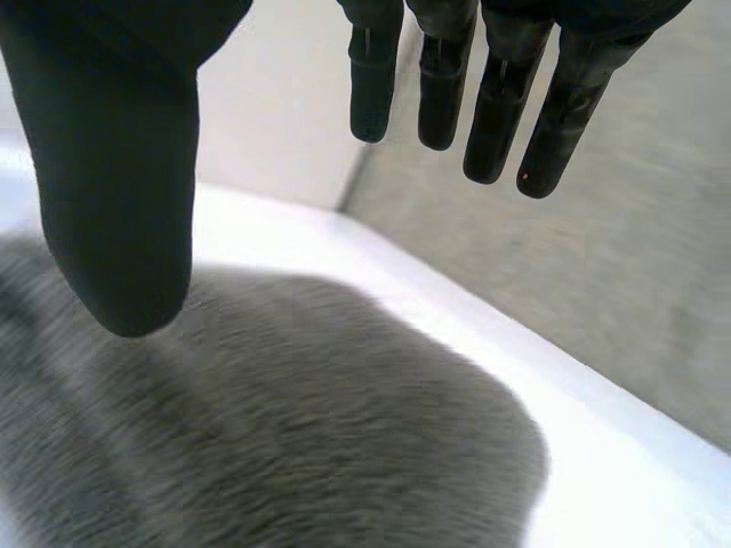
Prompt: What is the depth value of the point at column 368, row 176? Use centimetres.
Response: The camera is separated from the point at column 368, row 176 by 88.1 centimetres.

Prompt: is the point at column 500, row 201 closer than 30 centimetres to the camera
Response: no

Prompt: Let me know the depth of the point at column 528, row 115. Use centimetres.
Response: The depth of the point at column 528, row 115 is 67.4 centimetres.

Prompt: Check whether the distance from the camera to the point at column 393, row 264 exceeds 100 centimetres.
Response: no

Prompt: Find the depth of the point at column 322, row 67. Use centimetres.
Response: The point at column 322, row 67 is at a depth of 72.9 centimetres.

